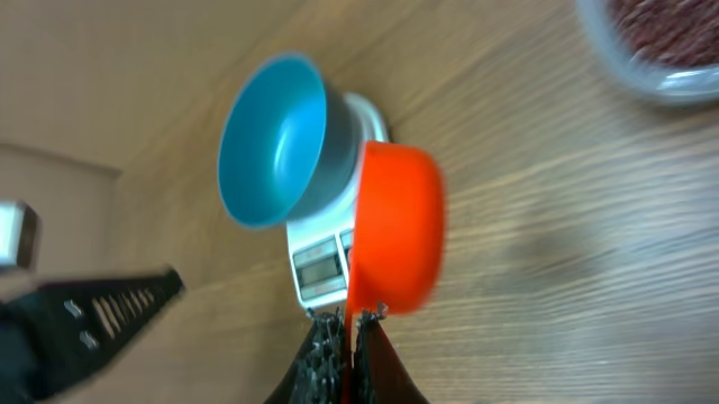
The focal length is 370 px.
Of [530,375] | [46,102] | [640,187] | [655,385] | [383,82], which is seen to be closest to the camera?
[655,385]

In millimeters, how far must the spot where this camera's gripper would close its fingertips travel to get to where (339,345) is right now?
23

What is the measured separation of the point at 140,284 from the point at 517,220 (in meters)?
0.28

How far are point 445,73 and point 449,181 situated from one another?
0.11m

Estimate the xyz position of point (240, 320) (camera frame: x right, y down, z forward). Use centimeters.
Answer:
(-15.5, 16.1, 48.7)

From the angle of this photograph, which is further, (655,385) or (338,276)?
(338,276)

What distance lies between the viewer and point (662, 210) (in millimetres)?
226

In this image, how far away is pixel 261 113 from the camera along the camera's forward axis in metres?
0.40

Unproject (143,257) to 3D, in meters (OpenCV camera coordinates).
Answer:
(-0.434, 0.116, 0.737)

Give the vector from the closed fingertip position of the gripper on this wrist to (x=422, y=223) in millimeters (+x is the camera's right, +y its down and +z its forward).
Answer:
(20, -28, 14)

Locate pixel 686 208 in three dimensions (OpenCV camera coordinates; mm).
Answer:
(201, 5, 219)

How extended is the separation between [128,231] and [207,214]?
34.8 centimetres

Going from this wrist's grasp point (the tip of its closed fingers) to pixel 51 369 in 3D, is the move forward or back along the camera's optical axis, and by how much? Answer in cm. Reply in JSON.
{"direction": "forward", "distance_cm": 10.7}

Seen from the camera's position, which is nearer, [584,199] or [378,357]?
[378,357]

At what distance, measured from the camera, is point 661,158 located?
23.1cm

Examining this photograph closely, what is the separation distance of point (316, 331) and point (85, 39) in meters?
0.68

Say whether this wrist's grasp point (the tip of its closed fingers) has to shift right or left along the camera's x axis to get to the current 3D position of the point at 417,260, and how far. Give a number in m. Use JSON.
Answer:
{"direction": "right", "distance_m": 0.018}

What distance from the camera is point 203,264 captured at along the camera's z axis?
57.6cm

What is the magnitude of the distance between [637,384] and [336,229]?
25.8 centimetres

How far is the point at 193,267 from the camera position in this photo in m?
0.60

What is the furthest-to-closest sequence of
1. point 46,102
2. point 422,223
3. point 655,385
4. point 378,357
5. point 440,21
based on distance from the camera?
point 46,102 > point 440,21 > point 655,385 > point 422,223 > point 378,357

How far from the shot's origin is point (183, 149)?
27.80 inches

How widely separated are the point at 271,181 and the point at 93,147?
0.63 m

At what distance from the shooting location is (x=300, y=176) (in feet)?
1.32

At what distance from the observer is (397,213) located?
0.11 m

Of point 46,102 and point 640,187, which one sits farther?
point 46,102

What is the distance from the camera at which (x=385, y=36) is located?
1.342ft
